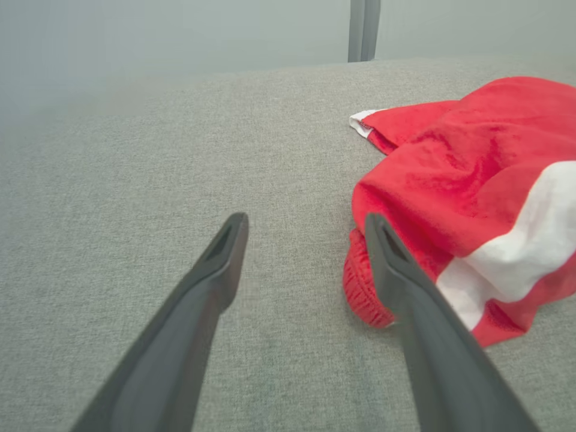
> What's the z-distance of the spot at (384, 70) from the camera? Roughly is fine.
0.35 m
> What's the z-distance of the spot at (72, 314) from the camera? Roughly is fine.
0.18 m
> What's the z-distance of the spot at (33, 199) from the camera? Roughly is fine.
0.25 m
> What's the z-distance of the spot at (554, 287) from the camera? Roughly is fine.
0.13 m
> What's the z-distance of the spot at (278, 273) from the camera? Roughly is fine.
0.19 m
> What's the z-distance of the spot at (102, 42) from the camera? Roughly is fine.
0.57 m
